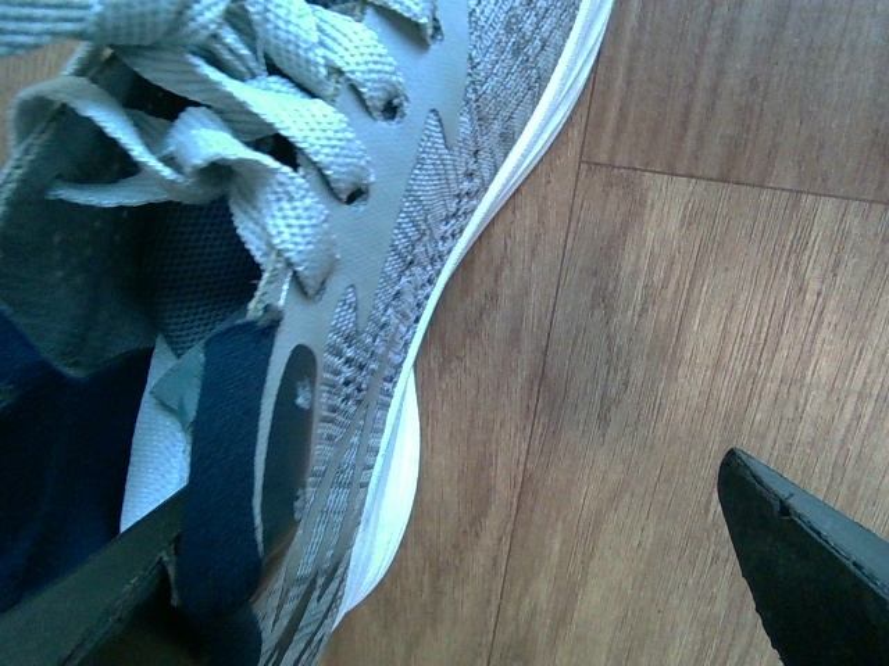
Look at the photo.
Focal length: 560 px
the move, not forward, that aims the claw at the shoe at (247, 188)? No need to be exact. Answer in a sentence.
=> You'd go 3 centimetres left and 5 centimetres up.
